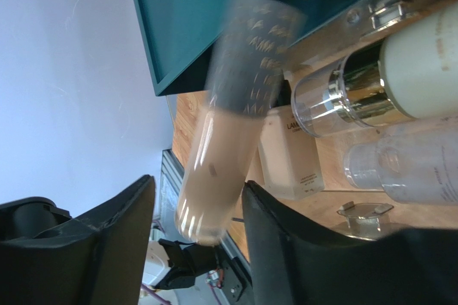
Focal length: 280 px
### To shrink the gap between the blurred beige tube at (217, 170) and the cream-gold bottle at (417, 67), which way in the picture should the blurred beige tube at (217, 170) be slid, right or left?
Right.

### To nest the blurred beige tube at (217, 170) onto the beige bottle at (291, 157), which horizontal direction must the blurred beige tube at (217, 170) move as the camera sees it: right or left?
Right.

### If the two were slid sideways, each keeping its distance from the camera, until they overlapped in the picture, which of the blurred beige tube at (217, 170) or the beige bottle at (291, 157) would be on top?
The blurred beige tube.

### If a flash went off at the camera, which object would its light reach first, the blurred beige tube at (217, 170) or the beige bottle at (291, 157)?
The blurred beige tube.

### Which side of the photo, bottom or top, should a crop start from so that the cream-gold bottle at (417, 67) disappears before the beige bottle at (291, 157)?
Top.

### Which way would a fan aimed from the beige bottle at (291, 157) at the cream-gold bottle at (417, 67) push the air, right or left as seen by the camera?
Right.

